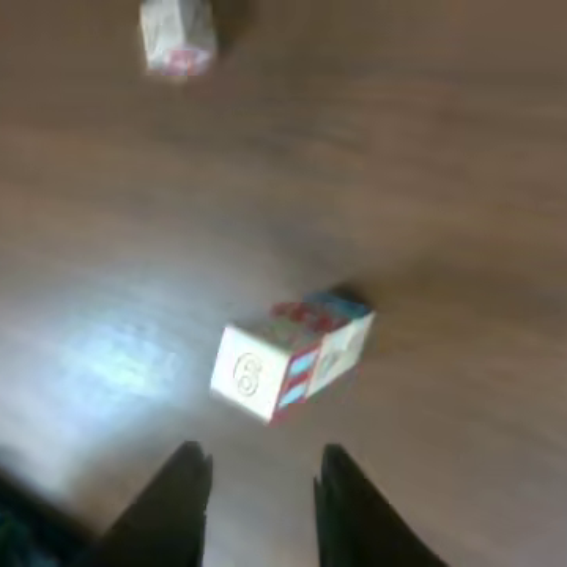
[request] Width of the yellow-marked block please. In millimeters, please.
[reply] Something like 42 mm.
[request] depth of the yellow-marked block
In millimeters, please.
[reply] The camera is 190 mm from the yellow-marked block.
